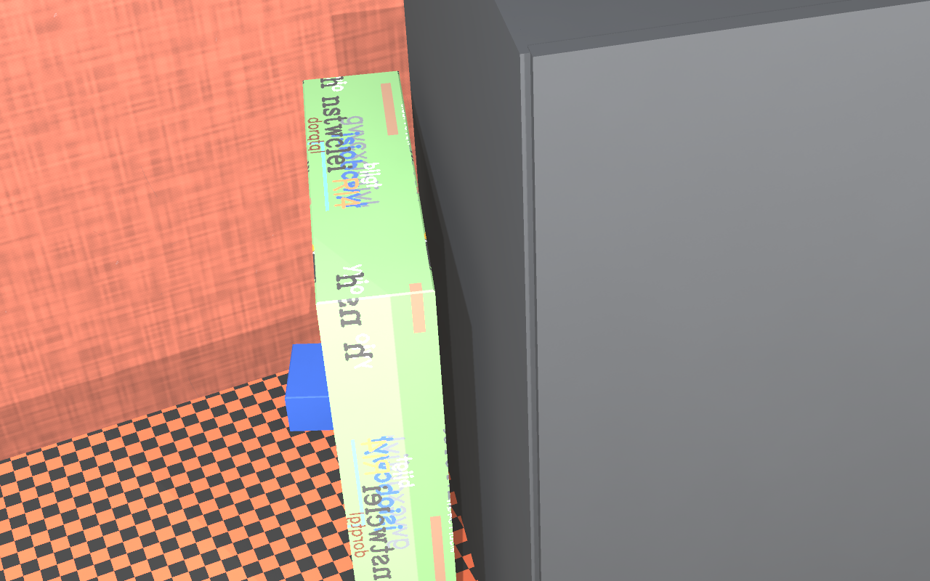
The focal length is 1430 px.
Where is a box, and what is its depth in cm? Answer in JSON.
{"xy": [378, 328], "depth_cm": 64.6}
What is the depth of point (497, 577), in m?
0.776
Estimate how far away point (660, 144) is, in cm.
50.7
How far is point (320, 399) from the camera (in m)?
0.964
